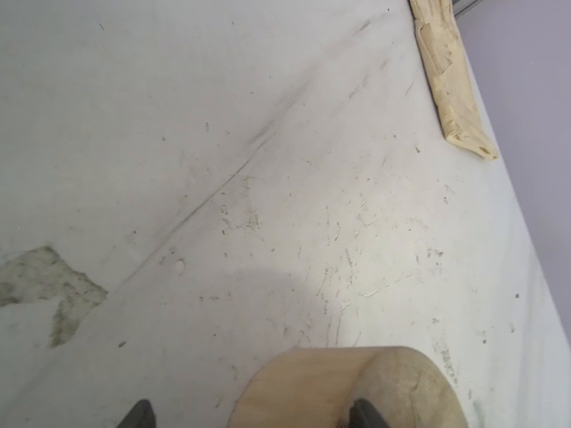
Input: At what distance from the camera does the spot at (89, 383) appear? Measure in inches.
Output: Roughly 3.8 inches from the viewpoint.
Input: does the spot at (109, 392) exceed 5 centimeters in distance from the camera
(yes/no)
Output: yes
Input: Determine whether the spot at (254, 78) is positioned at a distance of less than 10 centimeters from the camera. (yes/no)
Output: no
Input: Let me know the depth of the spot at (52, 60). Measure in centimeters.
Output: Looks like 11.6 centimeters.
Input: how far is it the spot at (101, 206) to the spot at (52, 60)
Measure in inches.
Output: 2.1 inches
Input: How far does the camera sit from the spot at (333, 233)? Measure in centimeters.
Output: That's 19.9 centimeters.
